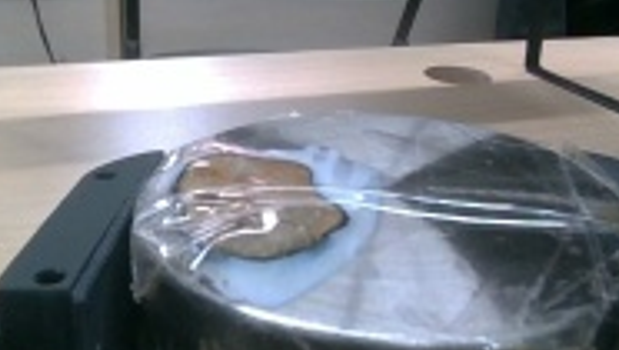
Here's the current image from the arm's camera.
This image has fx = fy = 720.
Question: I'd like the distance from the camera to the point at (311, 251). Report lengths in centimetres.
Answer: The camera is 7.5 cm from the point at (311, 251).

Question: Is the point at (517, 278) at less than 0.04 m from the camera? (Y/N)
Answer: N

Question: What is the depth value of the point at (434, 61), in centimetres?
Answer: 58.8 cm from the camera.

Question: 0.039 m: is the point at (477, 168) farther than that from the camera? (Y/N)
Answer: Y

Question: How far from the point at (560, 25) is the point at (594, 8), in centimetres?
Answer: Estimated: 7.5 cm.

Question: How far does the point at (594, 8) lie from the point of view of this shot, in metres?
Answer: I'd estimate 1.534 m.

